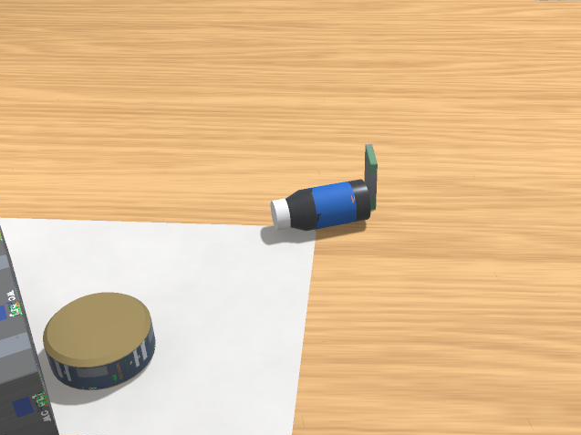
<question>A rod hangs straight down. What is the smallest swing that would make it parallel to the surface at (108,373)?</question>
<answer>~0 degrees.</answer>
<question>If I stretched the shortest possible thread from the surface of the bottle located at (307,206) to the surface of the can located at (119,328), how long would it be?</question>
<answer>~16.2 centimetres.</answer>
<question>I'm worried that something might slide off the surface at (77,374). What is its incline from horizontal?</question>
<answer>~90 degrees.</answer>
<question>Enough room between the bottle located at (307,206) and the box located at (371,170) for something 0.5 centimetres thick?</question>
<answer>Yes.</answer>
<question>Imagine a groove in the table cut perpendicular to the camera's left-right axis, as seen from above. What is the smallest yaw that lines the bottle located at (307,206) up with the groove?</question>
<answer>~77 degrees.</answer>
